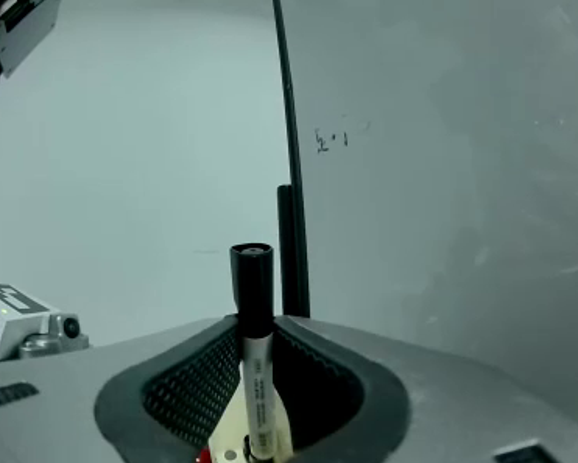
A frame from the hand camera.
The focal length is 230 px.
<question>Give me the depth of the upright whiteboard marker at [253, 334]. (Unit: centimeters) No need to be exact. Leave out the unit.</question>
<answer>11</answer>
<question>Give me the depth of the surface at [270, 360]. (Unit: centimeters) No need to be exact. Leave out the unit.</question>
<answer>11</answer>
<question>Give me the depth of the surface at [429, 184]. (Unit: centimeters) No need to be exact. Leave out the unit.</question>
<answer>11</answer>
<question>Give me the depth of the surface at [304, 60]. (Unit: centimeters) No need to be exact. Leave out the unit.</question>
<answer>22</answer>
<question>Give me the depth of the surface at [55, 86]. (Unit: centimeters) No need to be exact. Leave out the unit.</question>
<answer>86</answer>
